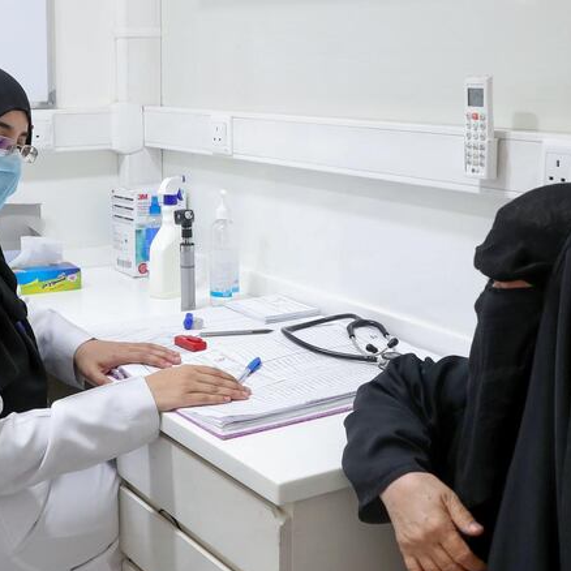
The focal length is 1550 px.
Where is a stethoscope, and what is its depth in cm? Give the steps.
Position in the image: (351, 327)
Edge pixels: (282, 329), (400, 353)
Size in the image = √((400 − 282)² + (353 − 329)²) = 120 px
Actual size ≈ 18.7 cm
Depth = focal length × actual size ÷ size in the image = 1550 × 18.7 ÷ 120 = 241.5 cm
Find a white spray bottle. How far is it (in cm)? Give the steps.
Position in the image: (166, 247)
Edge pixels: (162, 299), (171, 177)
Size in the image = √((171 − 162)² + (299 − 177)²) = 122 px
Actual size ≈ 22.2 cm
Depth = focal length × actual size ÷ size in the image = 1550 × 22.2 ÷ 122 = 282.0 cm
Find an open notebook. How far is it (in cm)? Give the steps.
Position in the image: (274, 381)
Edge pixels: (102, 334), (368, 381)
Size in the image = √((368 − 102)² + (381 − 334)²) = 270 px
Actual size ≈ 40.0 cm
Depth = focal length × actual size ÷ size in the image = 1550 × 40.0 ÷ 270 = 229.6 cm
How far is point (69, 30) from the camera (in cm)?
309.0
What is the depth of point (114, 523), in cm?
235.7
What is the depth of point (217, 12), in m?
2.924
